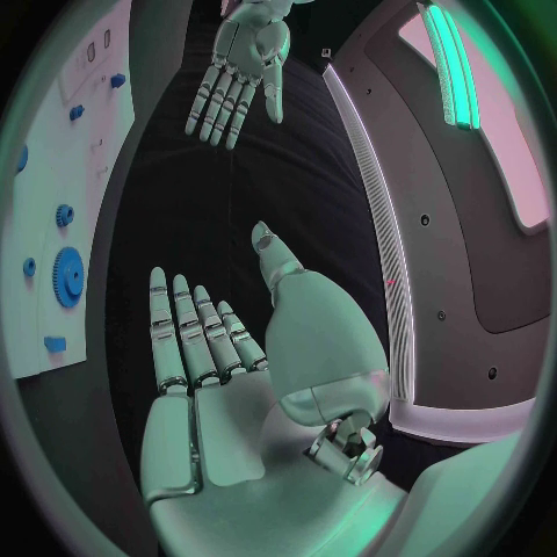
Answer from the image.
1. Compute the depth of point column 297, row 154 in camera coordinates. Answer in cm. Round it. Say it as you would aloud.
Ninety-two centimetres
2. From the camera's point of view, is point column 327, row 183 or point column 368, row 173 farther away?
Point column 368, row 173
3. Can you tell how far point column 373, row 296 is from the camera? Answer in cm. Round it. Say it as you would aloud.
One hundred centimetres
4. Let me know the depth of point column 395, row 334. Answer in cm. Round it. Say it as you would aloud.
One hundred centimetres
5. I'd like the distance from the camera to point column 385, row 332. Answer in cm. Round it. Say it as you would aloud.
One hundred two centimetres
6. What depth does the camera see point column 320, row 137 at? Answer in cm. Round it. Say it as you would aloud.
One hundred twelve centimetres
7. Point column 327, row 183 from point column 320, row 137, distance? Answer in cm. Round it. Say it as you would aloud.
Forty-six centimetres
